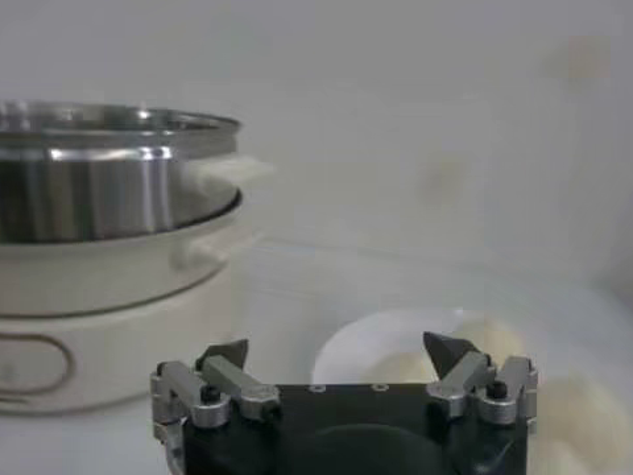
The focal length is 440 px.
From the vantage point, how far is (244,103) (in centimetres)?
68.4

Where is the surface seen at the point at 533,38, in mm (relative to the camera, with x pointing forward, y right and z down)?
(587, 294, -268)

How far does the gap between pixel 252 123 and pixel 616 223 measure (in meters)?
0.556

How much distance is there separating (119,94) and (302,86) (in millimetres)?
305

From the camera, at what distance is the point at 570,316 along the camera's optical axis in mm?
652

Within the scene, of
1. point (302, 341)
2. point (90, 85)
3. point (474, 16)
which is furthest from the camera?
point (90, 85)

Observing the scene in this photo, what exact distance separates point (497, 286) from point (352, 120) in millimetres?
339

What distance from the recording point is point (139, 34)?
68.8cm

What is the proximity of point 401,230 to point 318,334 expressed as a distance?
0.783 feet

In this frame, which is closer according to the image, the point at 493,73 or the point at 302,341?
the point at 302,341

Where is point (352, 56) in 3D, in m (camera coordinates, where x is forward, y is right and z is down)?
(0.642, 0.054, -0.266)

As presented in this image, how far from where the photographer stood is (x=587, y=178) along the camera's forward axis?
1.992ft

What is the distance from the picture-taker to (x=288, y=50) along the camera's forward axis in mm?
655

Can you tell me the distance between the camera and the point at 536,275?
0.653 metres

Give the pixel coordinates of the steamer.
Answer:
(65, 191)

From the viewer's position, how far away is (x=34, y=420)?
313 mm

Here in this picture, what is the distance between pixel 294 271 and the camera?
691 mm

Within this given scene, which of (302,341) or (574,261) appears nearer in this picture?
(302,341)
